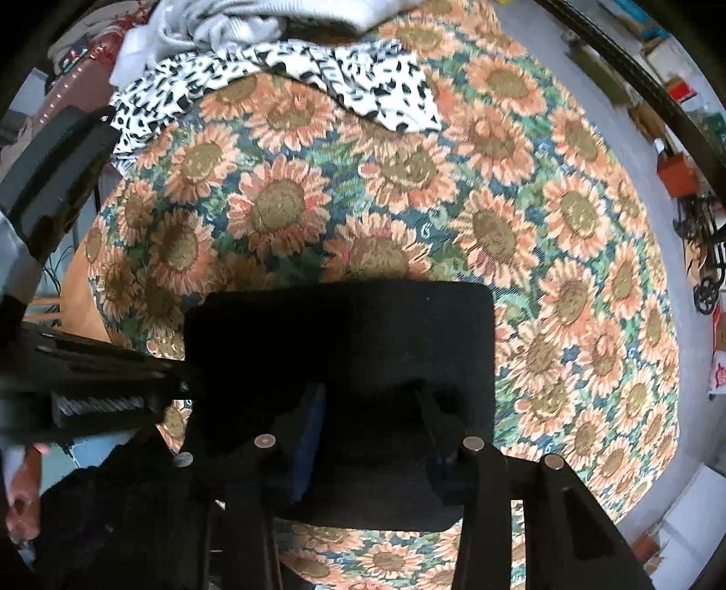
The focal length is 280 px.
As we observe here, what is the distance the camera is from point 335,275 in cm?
21.8

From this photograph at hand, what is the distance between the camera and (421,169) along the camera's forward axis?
208 millimetres

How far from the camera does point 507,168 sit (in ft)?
0.668
